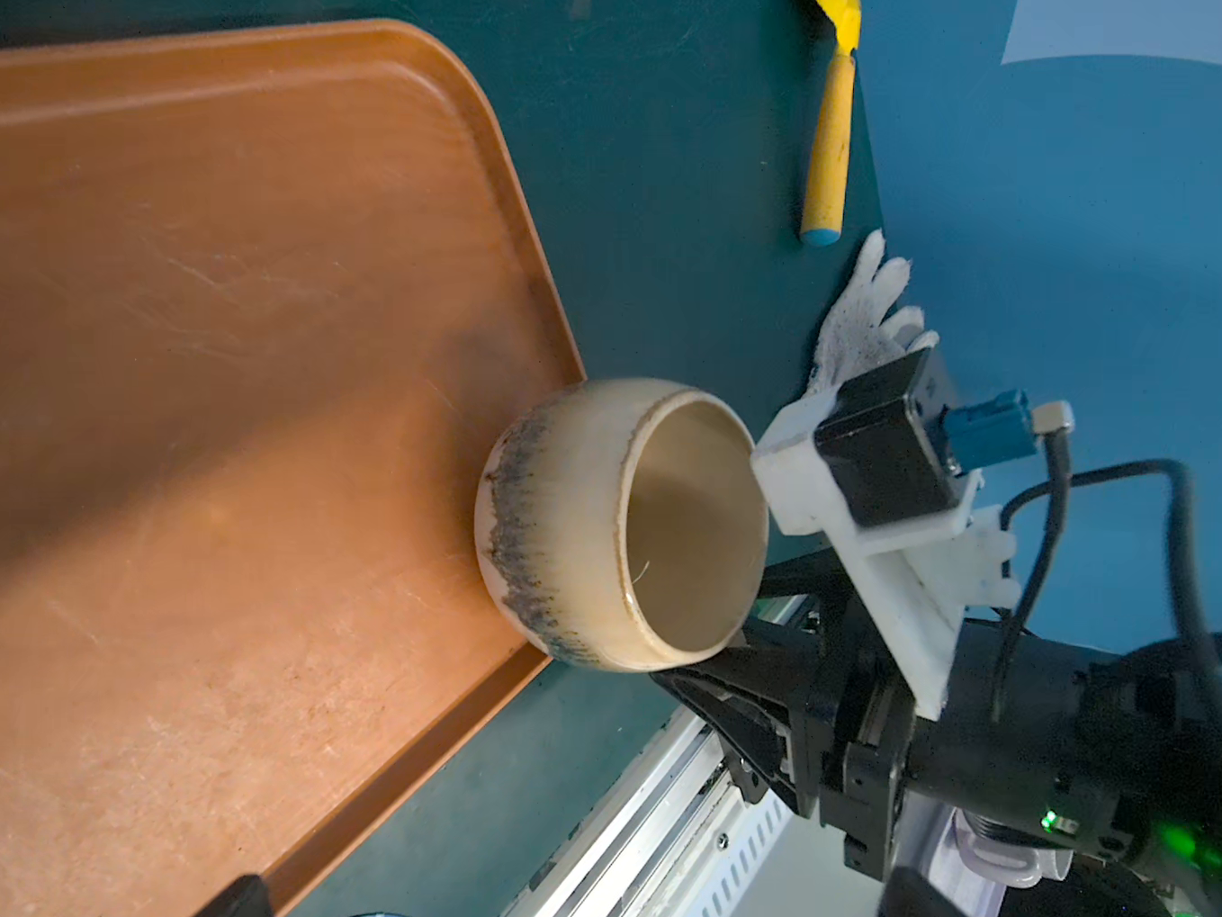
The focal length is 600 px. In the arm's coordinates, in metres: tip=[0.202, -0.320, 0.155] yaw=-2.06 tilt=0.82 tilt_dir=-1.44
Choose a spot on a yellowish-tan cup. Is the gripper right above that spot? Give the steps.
Yellowish-tan cup: pixel (617, 492)
Spot straight below the gripper: (284, 702)
Offset right in the image: about 0.065 m
Offset up in the image: about 0.063 m
Image right, in the arm's axes = (cos(yaw), sin(yaw)) = (cos(-2.06), sin(-2.06)) = (-0.470, -0.883)
Image up, in the arm's axes = (-sin(yaw), cos(yaw)) = (0.883, -0.470)
Move = offset right * image right + offset up * image up = 0.065 * (-0.470, -0.883) + 0.063 * (0.883, -0.470) = (0.025, -0.087) m
Target = tip + move = (0.202, -0.320) + (0.025, -0.087) = (0.227, -0.407) m
Distance to move = sqrt(0.025^2 + (-0.087)^2) = 0.091 m
Lined up (within 0.02 m)? 0.091 >= 0.02, so no
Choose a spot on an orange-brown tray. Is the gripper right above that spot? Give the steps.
Orange-brown tray: pixel (144, 324)
Spot straight below the gripper: (284, 702)
Offset right in the image: about -0.036 m
Offset up in the image: about 0.106 m
Image right, in the arm's axes = (cos(yaw), sin(yaw)) = (cos(-2.06), sin(-2.06)) = (-0.470, -0.883)
Image up, in the arm's axes = (-sin(yaw), cos(yaw)) = (0.883, -0.470)
Move = offset right * image right + offset up * image up = -0.036 * (-0.470, -0.883) + 0.106 * (0.883, -0.470) = (0.111, -0.018) m
Target = tip + move = (0.202, -0.320) + (0.111, -0.018) = (0.313, -0.338) m
Distance to move = sqrt(0.111^2 + (-0.018)^2) = 0.112 m
Lined up (within 0.02 m)? 0.112 >= 0.02, so no
